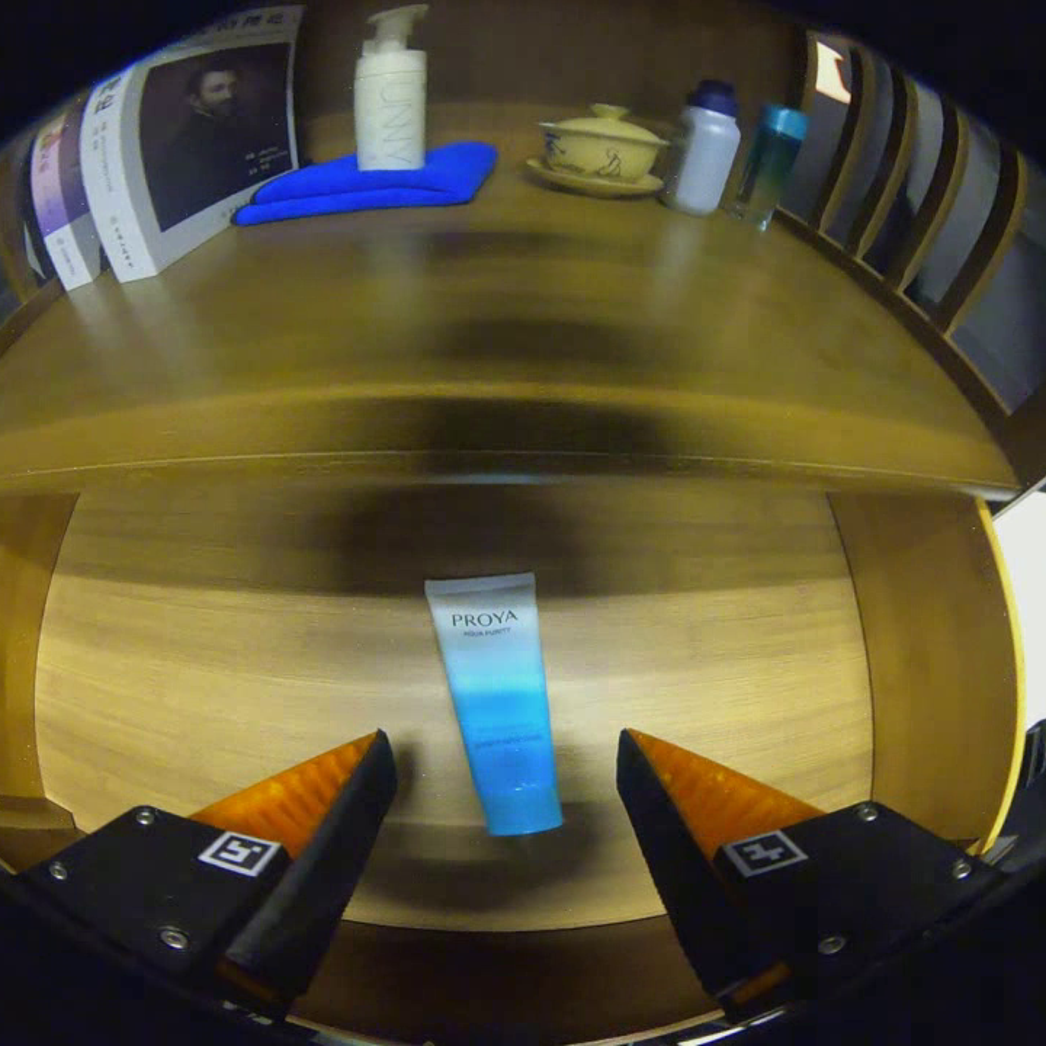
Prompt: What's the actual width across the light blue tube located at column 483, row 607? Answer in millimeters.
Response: 35

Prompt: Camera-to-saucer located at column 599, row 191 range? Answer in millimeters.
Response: 200

